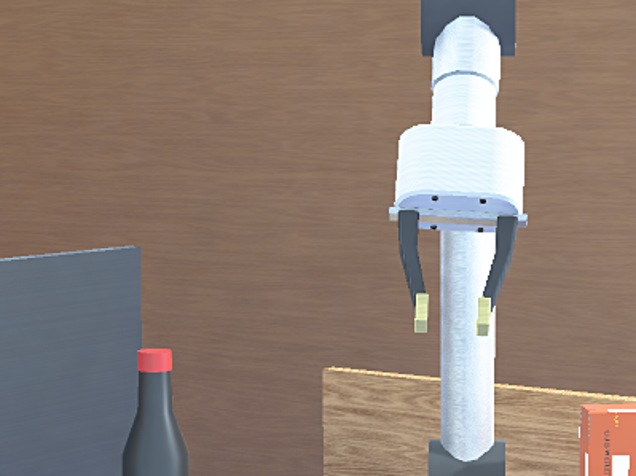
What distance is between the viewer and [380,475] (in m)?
2.07

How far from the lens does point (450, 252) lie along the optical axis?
5.297ft

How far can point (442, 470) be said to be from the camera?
1633 mm

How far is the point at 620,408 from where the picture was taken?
1572 millimetres

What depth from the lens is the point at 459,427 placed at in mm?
1631
